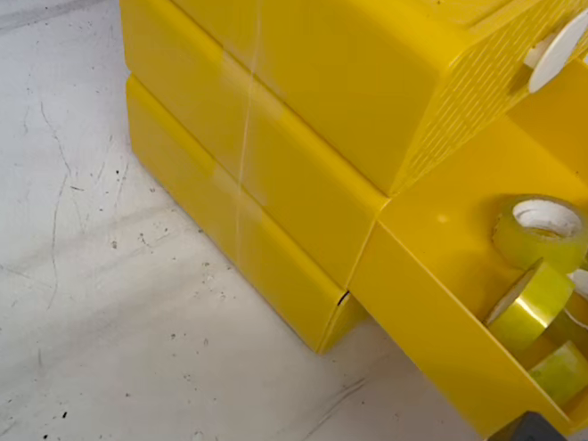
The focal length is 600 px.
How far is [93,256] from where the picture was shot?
0.402 meters

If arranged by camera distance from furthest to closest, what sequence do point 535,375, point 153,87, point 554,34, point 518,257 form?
point 153,87, point 518,257, point 554,34, point 535,375

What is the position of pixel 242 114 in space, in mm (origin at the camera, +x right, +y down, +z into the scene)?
(-28, -50, 312)

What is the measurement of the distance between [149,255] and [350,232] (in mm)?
175

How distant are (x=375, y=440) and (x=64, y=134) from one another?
1.018ft

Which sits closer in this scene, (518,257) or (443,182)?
(518,257)

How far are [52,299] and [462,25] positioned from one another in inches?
11.32

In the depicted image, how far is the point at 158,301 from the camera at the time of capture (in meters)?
0.390

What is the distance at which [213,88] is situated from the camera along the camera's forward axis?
32.4 centimetres

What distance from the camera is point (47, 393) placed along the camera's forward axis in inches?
13.45

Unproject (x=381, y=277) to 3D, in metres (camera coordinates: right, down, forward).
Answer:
(0.041, 0.027, 0.294)

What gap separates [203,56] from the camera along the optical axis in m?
0.316

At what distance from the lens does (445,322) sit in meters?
0.273

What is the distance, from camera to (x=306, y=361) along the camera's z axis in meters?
0.383

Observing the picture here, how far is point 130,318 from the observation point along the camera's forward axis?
1.244 feet

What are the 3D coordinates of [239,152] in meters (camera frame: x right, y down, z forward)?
(-0.032, -0.034, 0.333)

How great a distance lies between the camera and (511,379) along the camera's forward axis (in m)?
0.257

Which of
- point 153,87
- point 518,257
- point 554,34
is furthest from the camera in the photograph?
point 153,87

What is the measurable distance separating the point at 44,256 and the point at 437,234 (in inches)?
10.03

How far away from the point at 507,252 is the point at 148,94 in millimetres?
235

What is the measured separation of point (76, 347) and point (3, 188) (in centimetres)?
13.5

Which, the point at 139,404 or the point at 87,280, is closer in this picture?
the point at 139,404

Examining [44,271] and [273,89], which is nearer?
[273,89]
